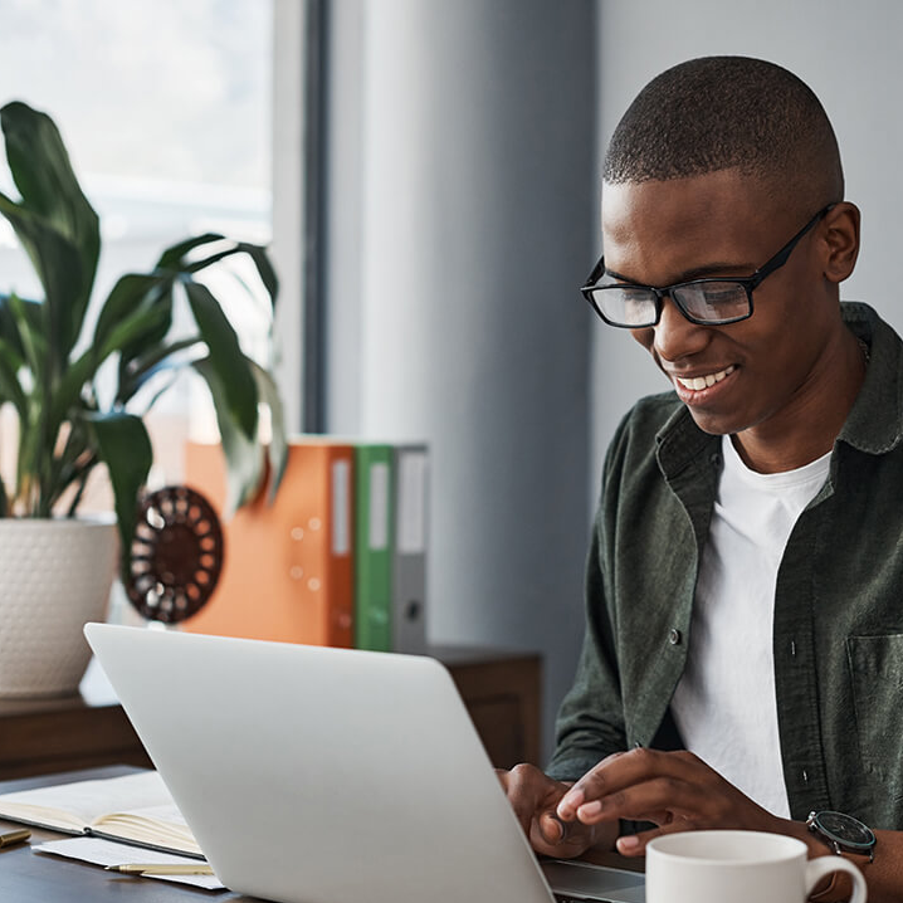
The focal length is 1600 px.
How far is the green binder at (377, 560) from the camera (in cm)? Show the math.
Edges: (375, 445), (373, 649)
Actual size parallel to the image plane ≈ 33.3 cm
Apparent size = √((375 - 373)² + (649 - 445)²) = 204 px
Distance = focal length · actual size / apparent size = 1600 · 33.3 / 204 = 261.2 cm
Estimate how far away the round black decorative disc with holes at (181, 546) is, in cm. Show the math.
Edges: (174, 484), (174, 625)
Actual size parallel to the image plane ≈ 21.6 cm
Apparent size = 625 - 484 = 141 px
Distance = focal length · actual size / apparent size = 1600 · 21.6 / 141 = 245.1 cm
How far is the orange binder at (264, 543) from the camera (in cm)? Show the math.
Edges: (302, 438), (302, 644)
Actual size parallel to the image plane ≈ 33.2 cm
Apparent size = 644 - 438 = 206 px
Distance = focal length · actual size / apparent size = 1600 · 33.2 / 206 = 257.9 cm
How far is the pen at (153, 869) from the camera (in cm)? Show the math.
Edges: (107, 869), (211, 869)
Actual size parallel to the image plane ≈ 7.9 cm
Apparent size = 211 - 107 = 104 px
Distance = focal length · actual size / apparent size = 1600 · 7.9 / 104 = 121.5 cm
